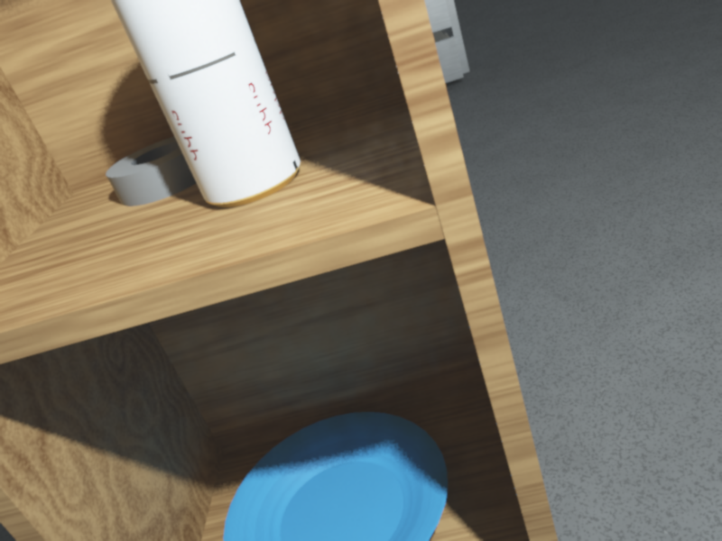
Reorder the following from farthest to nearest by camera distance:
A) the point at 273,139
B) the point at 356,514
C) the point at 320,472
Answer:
the point at 320,472, the point at 356,514, the point at 273,139

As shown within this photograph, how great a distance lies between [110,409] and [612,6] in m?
1.634

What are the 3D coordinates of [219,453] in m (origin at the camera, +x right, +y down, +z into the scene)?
(-0.126, 0.163, 0.559)

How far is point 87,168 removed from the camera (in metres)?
0.435

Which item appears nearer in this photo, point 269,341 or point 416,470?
point 416,470

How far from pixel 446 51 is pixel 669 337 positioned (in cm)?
99.2

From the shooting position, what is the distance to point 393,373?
52.4 cm

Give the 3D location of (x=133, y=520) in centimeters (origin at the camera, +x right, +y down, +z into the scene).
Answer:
(-14.8, 16.3, 40.8)

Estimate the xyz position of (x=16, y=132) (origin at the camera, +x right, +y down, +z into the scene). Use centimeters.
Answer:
(-22.0, -8.8, 40.0)

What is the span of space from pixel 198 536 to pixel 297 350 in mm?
160

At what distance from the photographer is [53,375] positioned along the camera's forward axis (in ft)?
1.217

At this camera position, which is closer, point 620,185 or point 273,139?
point 273,139

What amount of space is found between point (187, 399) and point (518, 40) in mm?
1407

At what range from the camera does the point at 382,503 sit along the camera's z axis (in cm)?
45.7

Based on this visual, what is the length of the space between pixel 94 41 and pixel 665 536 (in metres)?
0.473

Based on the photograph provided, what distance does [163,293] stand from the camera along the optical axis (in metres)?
0.257

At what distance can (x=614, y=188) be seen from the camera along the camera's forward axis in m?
0.789

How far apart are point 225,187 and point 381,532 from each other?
0.272 metres

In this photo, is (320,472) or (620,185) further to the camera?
(620,185)

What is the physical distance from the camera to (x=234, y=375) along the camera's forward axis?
524mm

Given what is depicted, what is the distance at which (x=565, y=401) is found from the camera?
51.1cm

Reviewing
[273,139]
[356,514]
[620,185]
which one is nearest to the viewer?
[273,139]

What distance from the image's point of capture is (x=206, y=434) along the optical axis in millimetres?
543
